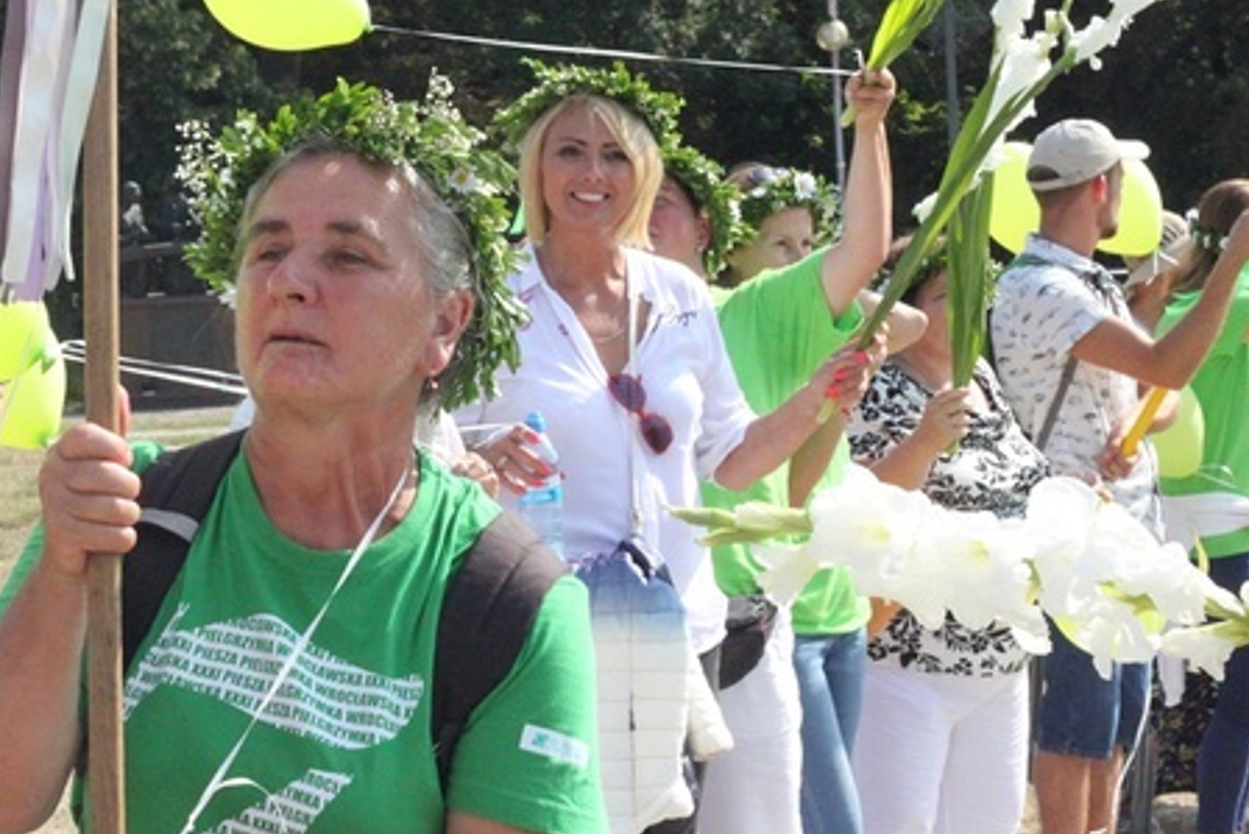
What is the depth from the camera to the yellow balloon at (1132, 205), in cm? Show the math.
Edges: (1143, 161), (1115, 255)
Physical span across the line of sight ≈ 28.2 cm
Span in pixels = √((1143 - 1115)² + (255 - 161)²) = 98 px
Focal length ≈ 2800 px
Distance from the camera = focal length × physical span / span in pixels = 2800 × 28.2 / 98 = 805.7 cm
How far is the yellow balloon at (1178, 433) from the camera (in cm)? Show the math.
Edges: (1183, 389), (1182, 479)
Physical span across the line of sight ≈ 23.7 cm
Span in pixels = √((1183 - 1182)² + (479 - 389)²) = 90 px
Distance from the camera = focal length × physical span / span in pixels = 2800 × 23.7 / 90 = 737.3 cm
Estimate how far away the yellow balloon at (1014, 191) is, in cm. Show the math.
Edges: (1013, 142), (1013, 253)
Physical span across the line of sight ≈ 30.1 cm
Span in pixels = 253 - 142 = 111 px
Distance from the camera = focal length × physical span / span in pixels = 2800 × 30.1 / 111 = 759.3 cm
